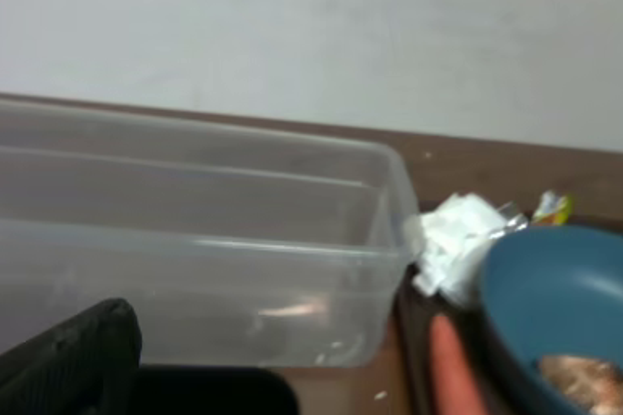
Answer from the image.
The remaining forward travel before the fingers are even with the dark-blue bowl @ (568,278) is 26.0 centimetres.
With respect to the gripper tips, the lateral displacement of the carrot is 3.8 centimetres right.
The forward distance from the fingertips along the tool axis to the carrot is 12.1 centimetres.
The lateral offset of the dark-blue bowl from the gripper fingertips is 14.3 centimetres right.
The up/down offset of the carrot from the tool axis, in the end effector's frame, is 18.2 centimetres down.
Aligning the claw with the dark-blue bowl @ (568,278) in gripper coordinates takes 14.3 centimetres right and 21.1 centimetres down.
